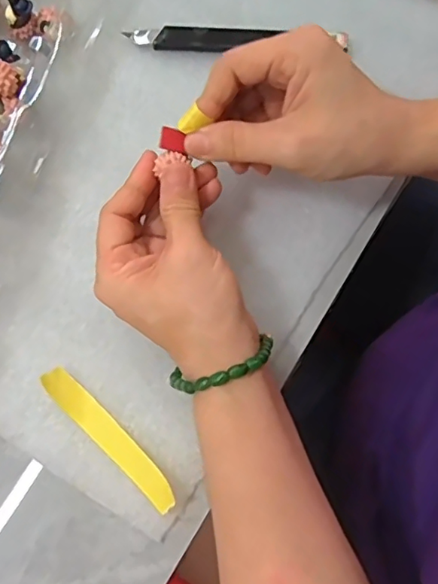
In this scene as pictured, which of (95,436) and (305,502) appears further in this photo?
(95,436)

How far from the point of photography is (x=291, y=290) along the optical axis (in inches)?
12.44

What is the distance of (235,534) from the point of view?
260mm

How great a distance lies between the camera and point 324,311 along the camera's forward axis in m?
0.32

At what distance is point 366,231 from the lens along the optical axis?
32.9cm

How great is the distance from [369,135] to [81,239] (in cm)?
16.9

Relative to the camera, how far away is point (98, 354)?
0.983 ft

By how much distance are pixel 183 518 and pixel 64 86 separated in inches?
10.28

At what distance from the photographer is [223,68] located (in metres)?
0.25

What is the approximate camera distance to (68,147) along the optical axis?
1.046 ft

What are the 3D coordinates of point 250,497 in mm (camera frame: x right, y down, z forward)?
(13, 91, 256)

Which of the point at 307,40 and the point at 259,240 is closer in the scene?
the point at 307,40

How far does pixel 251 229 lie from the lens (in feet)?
1.05

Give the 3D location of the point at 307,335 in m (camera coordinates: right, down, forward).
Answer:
(0.050, 0.023, 0.317)

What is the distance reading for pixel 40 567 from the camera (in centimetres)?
29.0

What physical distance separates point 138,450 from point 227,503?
0.06m

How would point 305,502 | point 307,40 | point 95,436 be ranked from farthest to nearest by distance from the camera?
point 95,436, point 305,502, point 307,40

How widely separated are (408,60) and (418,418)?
223 mm

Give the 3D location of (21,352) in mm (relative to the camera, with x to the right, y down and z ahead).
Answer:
(-112, 34, 301)

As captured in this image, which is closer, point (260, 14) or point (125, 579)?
point (125, 579)

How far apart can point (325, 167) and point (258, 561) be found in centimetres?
18.0

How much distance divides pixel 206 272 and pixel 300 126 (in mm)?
80

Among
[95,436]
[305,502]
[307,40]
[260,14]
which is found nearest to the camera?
[307,40]
